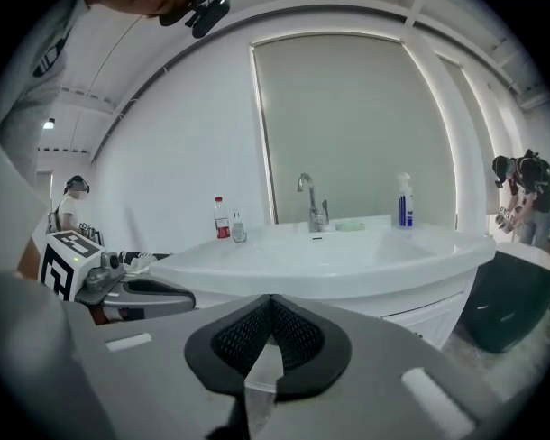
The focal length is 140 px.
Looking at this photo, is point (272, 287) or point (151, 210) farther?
point (151, 210)

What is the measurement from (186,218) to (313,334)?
42.05 inches

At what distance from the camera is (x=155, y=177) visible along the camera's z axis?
3.058 ft

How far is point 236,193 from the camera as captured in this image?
2.545 ft

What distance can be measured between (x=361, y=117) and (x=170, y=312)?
3.950 feet

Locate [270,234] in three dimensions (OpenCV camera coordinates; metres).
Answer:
(-0.020, 0.072, 0.655)

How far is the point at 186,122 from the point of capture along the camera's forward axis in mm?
808

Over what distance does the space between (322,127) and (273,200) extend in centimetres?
58.9

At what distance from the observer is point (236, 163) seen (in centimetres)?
75.4

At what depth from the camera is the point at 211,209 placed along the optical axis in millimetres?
829

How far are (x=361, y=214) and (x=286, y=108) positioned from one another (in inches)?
34.56

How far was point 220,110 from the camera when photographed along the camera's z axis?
2.427 ft

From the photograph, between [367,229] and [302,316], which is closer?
[302,316]

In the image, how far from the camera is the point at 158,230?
98.9 cm

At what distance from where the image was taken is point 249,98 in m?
0.692

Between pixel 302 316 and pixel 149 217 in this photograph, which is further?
pixel 149 217

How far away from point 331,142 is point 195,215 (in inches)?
40.56

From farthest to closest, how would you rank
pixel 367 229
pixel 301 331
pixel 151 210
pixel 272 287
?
pixel 151 210
pixel 367 229
pixel 272 287
pixel 301 331

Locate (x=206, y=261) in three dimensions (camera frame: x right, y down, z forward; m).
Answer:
(-0.196, 0.120, 0.356)

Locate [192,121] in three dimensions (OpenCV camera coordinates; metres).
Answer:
(-0.608, -0.744, 0.795)

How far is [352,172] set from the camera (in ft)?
2.569

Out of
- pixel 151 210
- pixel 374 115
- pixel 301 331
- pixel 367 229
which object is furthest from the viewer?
pixel 151 210

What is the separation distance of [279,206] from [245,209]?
251 millimetres
